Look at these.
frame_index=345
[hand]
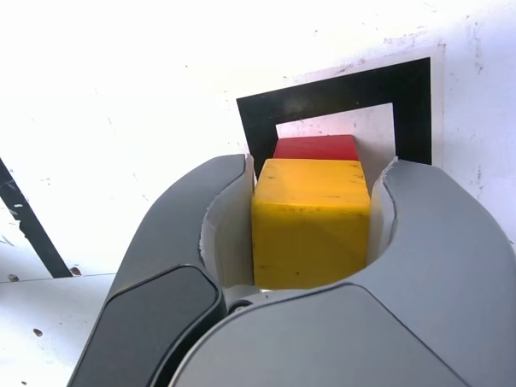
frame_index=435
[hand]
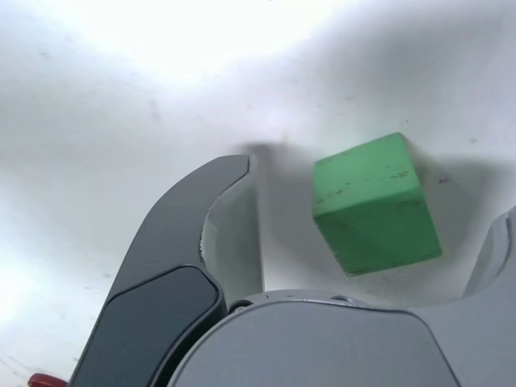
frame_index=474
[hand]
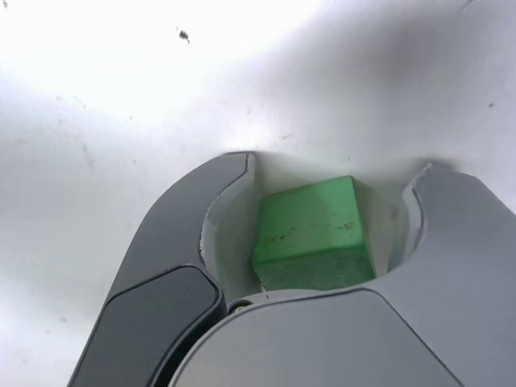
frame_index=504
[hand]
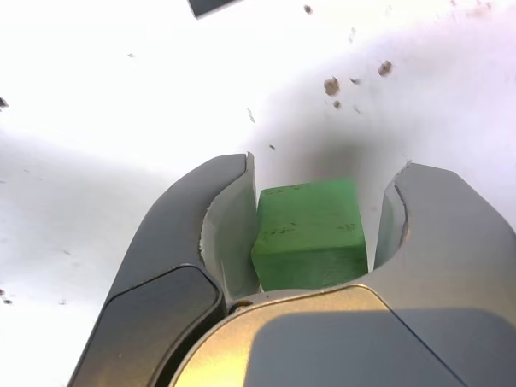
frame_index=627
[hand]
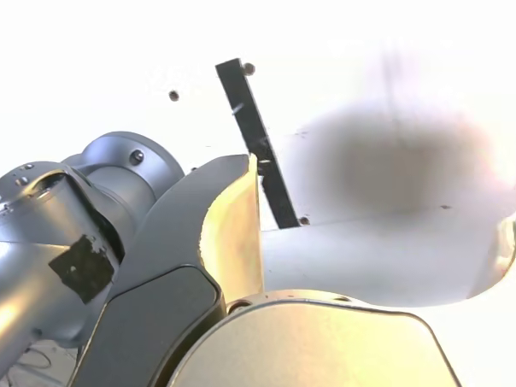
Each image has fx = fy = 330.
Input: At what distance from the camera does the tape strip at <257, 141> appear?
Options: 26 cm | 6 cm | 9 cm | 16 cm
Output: 26 cm
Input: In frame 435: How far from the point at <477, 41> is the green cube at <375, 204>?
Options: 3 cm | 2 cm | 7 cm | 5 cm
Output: 7 cm
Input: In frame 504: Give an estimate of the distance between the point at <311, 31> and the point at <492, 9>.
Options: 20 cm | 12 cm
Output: 12 cm
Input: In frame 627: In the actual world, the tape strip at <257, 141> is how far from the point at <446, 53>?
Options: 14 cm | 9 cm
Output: 14 cm
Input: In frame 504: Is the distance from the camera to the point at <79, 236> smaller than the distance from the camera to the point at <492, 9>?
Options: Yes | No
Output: No
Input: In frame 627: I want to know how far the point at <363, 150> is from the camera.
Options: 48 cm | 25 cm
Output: 25 cm
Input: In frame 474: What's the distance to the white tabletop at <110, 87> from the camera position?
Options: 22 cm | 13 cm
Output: 13 cm
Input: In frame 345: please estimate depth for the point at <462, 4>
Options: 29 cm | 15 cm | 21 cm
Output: 15 cm
